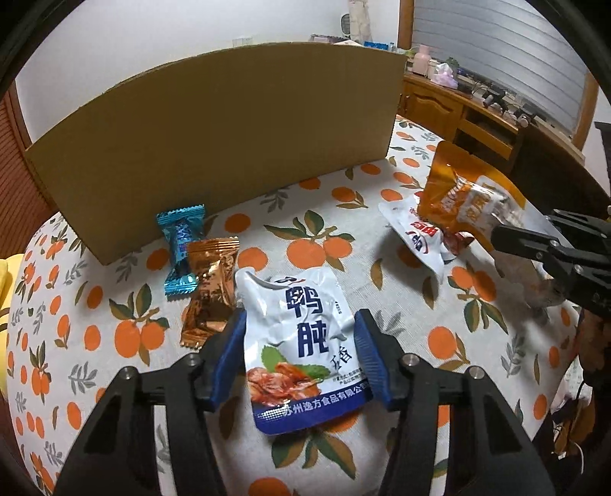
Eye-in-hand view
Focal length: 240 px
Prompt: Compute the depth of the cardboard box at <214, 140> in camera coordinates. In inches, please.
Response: About 5.2 in.

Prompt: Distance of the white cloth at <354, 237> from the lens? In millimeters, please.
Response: It's about 165 mm away.

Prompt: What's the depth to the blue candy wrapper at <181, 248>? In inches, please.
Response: About 5.4 in.

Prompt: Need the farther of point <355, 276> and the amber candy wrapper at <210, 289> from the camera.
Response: That would be point <355, 276>.

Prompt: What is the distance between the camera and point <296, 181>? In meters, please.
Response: It's about 0.203 m away.

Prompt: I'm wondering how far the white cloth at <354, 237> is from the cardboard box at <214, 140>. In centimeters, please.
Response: Close to 11.8 cm.

